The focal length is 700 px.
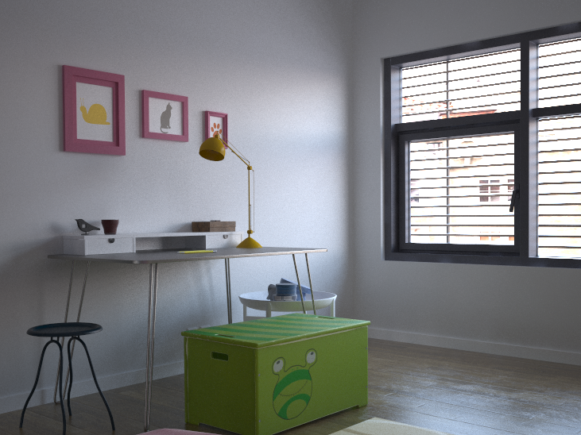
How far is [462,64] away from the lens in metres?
5.10

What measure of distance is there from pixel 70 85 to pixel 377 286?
9.14 ft

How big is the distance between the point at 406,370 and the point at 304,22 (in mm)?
2531

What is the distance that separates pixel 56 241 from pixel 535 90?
3196mm

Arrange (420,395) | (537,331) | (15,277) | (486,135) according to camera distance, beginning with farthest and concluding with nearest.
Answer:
(486,135)
(537,331)
(420,395)
(15,277)

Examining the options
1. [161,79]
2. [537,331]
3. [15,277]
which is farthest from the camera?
[537,331]

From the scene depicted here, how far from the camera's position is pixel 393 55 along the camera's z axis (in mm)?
5276

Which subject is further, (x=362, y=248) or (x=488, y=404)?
(x=362, y=248)

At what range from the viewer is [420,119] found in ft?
17.5

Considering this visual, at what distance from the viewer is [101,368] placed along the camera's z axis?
12.3 ft

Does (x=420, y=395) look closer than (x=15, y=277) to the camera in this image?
No

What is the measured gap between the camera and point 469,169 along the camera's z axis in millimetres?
5065

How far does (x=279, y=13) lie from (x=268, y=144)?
3.00 ft

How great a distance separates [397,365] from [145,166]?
77.5 inches

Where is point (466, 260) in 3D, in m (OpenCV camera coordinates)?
(1.23, 0.30, 4.94)

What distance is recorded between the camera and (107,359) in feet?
12.4

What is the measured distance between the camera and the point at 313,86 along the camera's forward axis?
5.15m

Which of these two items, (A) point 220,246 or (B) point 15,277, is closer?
(B) point 15,277

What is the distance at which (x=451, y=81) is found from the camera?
16.9ft

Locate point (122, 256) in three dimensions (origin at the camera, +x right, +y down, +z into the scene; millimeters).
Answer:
(-794, 186, 3296)

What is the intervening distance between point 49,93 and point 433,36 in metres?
2.77

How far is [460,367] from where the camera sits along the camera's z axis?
14.2 ft

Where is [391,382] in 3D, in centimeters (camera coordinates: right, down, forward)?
(57, 93, 395)
